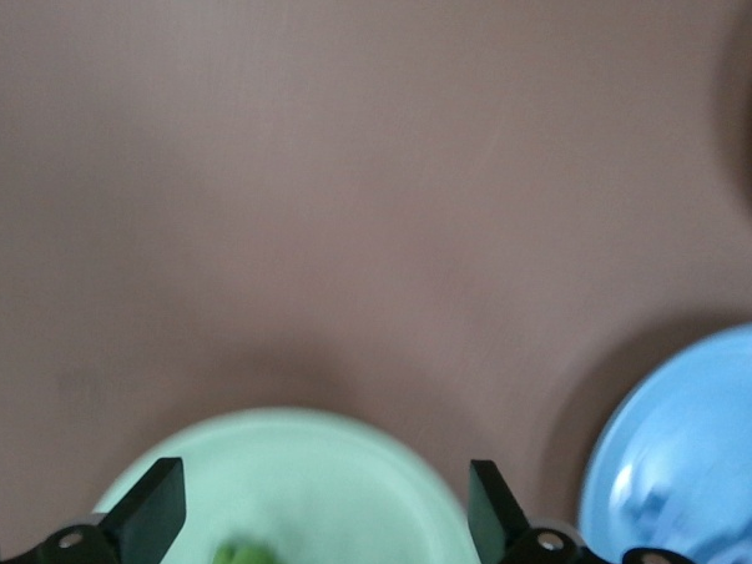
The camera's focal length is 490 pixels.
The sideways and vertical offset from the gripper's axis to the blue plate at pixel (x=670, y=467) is 6.8 inches to the right and 1.1 inches down.
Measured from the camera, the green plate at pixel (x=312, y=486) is 9.5 inches away.
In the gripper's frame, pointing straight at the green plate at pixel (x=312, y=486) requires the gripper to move down.
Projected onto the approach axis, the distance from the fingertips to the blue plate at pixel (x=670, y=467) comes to 3.2 inches.
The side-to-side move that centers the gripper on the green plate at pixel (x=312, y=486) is 0.5 inches to the left.
